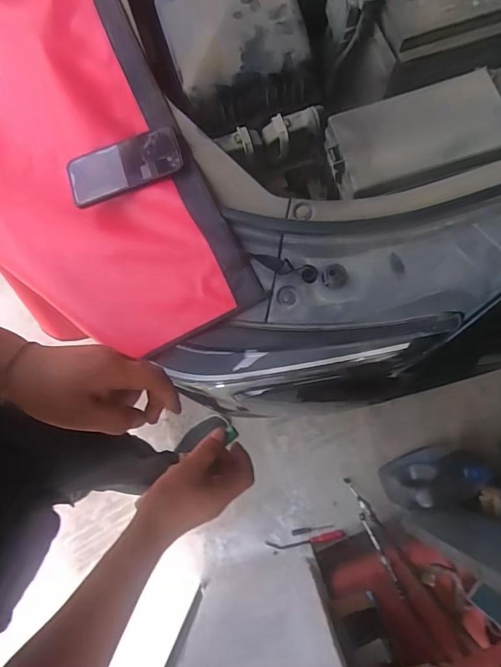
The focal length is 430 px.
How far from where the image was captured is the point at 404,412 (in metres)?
1.240

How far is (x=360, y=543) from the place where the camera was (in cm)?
116.1

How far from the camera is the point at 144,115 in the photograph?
0.657 metres

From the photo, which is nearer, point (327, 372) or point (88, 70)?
point (327, 372)

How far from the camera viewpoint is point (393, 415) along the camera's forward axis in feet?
4.085

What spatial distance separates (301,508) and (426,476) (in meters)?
0.377

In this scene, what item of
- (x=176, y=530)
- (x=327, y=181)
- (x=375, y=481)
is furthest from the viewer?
(x=375, y=481)

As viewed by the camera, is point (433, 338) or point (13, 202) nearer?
point (433, 338)

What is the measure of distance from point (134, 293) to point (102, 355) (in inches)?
10.25

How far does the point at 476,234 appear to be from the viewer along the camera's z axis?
0.541 metres

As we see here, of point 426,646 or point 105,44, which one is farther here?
point 426,646

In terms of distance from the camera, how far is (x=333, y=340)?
57.0 cm

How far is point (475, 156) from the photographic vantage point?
56.9 cm

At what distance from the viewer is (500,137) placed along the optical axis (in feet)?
1.860

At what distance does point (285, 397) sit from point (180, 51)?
0.628 metres

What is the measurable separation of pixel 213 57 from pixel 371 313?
1.665ft

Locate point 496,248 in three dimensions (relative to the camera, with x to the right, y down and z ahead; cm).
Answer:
(30.7, -10.6, 53.7)

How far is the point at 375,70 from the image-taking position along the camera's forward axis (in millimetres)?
655

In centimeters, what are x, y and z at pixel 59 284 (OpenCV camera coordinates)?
(-29.7, -7.7, 67.0)

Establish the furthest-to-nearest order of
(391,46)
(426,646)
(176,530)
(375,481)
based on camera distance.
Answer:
(375,481), (426,646), (391,46), (176,530)

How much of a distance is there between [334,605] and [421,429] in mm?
519

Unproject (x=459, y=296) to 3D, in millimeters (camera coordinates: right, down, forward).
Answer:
(262, -47, 540)

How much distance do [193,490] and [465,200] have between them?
478 millimetres
